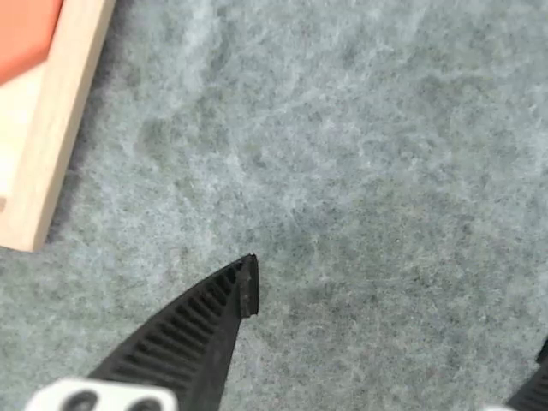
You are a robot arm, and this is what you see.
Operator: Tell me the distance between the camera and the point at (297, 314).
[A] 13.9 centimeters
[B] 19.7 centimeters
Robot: A
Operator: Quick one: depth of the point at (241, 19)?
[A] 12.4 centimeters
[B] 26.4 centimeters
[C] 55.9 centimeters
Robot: A
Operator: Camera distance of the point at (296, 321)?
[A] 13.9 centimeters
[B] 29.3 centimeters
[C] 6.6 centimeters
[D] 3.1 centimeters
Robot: A
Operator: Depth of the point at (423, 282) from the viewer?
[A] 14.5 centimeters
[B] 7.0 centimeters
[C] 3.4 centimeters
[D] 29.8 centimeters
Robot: A
